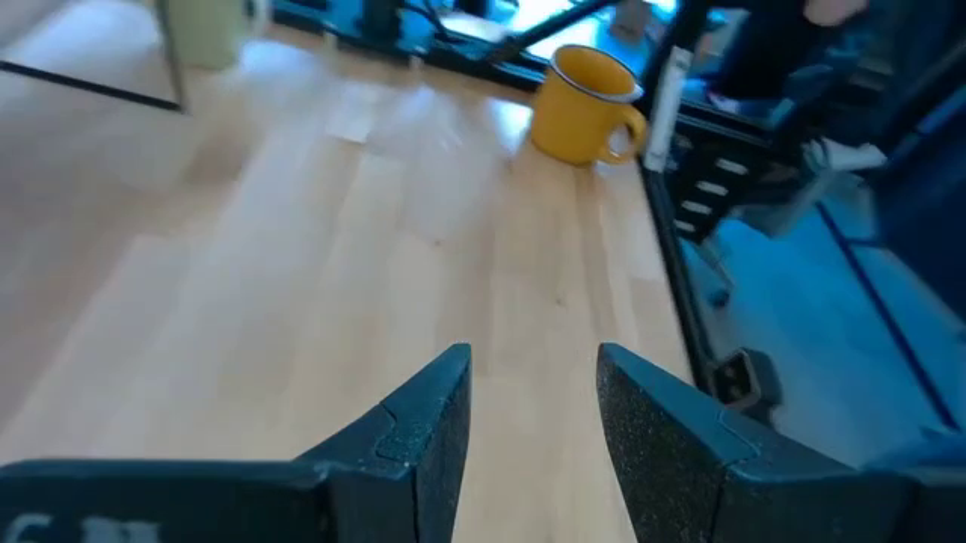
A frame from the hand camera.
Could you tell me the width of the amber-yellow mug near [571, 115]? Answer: 12.7 centimeters
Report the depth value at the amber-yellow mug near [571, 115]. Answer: 54.5 centimeters
